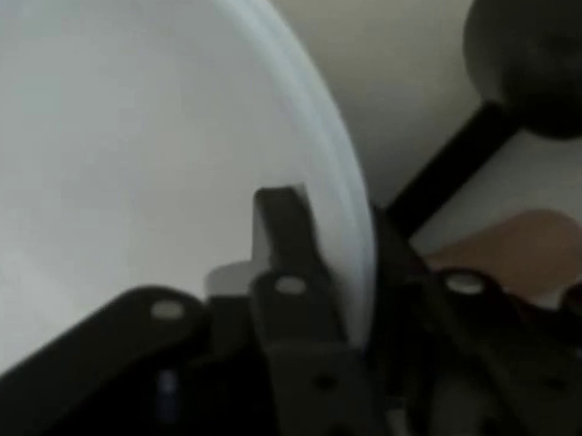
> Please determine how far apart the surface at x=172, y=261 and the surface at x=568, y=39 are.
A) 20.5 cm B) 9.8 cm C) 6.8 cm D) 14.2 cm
B
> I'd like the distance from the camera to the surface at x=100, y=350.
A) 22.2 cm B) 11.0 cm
B
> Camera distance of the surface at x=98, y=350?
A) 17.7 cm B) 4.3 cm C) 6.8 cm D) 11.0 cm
D
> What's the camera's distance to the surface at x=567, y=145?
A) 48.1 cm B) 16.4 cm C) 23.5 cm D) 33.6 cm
B
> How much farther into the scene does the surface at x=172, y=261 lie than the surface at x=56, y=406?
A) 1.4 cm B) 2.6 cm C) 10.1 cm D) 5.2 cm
C
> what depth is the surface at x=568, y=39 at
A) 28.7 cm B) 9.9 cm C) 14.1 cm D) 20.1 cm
C
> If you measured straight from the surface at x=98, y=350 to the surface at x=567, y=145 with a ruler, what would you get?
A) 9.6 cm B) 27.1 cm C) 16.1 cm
A
